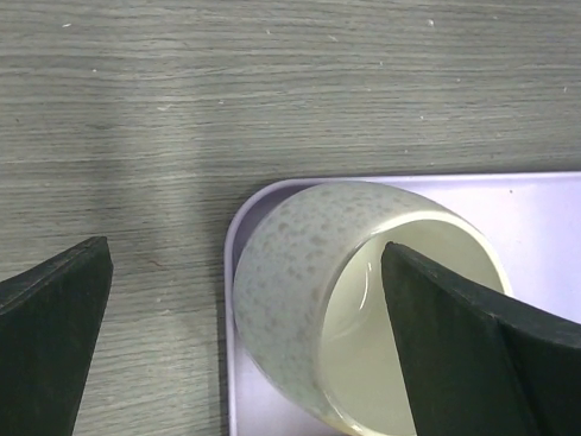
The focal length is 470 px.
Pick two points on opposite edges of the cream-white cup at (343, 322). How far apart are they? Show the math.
Actual size ≈ 8.3 cm
Edges: (294, 402), (422, 196)
Apparent size = √((422 - 294)² + (402 - 196)²) = 243 px
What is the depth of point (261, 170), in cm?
22.7
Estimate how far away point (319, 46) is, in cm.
23.5
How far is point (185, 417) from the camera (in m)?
0.218
